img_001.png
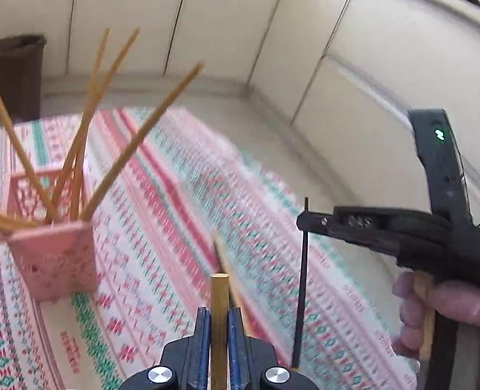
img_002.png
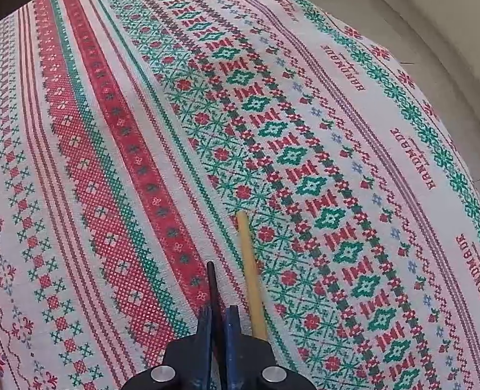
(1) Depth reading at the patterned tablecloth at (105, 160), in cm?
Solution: 14.2
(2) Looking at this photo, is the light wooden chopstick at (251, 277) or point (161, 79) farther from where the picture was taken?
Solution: point (161, 79)
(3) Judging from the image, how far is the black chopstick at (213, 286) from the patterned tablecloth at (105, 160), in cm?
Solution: 8.3
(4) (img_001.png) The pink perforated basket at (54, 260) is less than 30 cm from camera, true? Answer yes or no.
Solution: yes
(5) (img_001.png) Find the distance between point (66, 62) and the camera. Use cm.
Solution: 92.8
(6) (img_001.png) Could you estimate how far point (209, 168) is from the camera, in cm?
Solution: 43.9
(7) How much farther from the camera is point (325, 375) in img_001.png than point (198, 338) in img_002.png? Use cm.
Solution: 16.5
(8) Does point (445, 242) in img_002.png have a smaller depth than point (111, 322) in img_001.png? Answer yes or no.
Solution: yes
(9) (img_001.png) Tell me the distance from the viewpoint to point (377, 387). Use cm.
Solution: 25.8
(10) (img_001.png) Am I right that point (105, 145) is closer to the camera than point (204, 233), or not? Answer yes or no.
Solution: no
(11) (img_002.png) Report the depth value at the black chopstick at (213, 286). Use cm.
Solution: 12.2
